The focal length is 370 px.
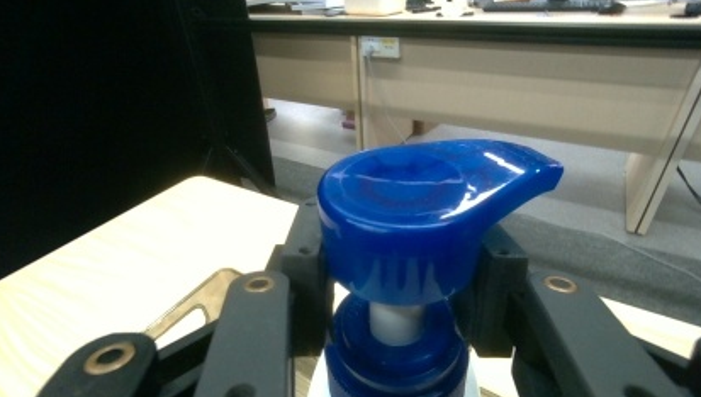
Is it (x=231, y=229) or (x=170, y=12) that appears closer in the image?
(x=231, y=229)

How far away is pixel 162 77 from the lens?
4.454 ft

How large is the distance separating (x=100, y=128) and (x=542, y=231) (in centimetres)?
163.2

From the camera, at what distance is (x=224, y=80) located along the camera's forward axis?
141.4 centimetres

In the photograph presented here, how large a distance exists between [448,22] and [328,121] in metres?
1.709

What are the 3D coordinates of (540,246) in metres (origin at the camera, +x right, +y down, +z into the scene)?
(0.700, 0.178, 1.348)

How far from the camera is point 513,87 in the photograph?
1.327 metres

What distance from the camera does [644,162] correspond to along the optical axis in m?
1.370

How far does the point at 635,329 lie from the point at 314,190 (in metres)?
1.548

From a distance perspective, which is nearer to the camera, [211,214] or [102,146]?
[211,214]

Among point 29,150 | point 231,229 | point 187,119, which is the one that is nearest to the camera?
point 231,229

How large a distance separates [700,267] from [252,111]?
5.457ft

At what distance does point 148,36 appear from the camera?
1.281m

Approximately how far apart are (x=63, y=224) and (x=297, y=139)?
137.8cm

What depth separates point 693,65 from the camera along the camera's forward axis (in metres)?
1.050

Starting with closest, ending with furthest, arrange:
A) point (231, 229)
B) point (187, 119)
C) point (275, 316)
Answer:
point (275, 316) < point (231, 229) < point (187, 119)

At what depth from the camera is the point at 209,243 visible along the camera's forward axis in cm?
50.4

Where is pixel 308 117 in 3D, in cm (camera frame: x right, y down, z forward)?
(-30.5, -58.1, 265.8)

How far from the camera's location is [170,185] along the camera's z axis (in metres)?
1.502

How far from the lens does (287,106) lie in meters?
2.888

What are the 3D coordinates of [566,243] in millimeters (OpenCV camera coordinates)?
(795, 166, 1348)

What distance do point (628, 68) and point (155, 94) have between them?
1596mm

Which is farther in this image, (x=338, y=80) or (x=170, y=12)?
(x=338, y=80)
